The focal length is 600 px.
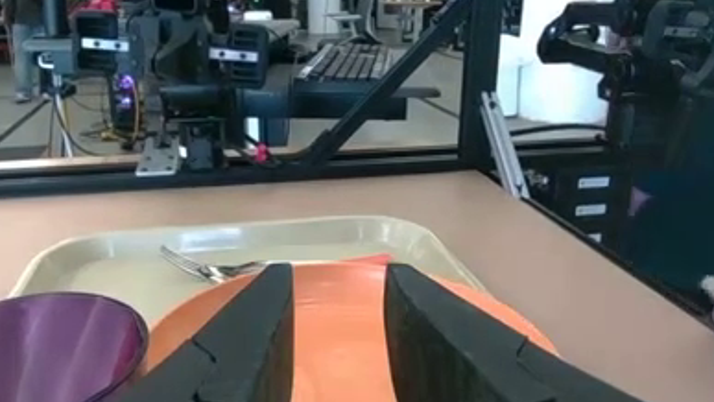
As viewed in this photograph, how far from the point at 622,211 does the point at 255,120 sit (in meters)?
0.588

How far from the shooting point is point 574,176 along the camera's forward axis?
84.1 centimetres

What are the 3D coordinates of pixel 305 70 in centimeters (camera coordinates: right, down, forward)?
(-9.3, -22.8, 104.2)

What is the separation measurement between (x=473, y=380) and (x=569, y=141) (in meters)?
0.857

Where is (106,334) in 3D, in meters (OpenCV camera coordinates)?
(-0.102, 0.054, 0.233)

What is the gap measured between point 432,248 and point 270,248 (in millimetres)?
147

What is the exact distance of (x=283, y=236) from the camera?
560 mm

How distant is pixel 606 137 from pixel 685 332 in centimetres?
47.1

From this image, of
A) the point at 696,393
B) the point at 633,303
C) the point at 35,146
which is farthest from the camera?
the point at 35,146

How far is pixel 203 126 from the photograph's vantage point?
0.732m

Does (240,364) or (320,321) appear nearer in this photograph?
(240,364)

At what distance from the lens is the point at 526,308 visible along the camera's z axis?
478 mm

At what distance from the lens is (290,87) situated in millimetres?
1007

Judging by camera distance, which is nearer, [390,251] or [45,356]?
[45,356]

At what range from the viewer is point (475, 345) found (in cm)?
7.6

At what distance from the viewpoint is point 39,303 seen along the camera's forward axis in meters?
0.234

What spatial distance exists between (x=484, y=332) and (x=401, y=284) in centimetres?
2.0

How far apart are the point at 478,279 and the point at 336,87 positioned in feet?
1.770

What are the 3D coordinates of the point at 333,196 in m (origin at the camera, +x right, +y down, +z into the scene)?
(-0.030, -0.005, 0.702)

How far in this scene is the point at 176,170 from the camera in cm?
73.1

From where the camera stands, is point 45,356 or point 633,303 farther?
point 633,303

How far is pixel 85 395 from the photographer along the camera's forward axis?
0.233 m

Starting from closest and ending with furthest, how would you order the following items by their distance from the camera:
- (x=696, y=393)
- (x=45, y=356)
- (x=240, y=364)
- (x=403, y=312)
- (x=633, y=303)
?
(x=240, y=364), (x=403, y=312), (x=45, y=356), (x=696, y=393), (x=633, y=303)
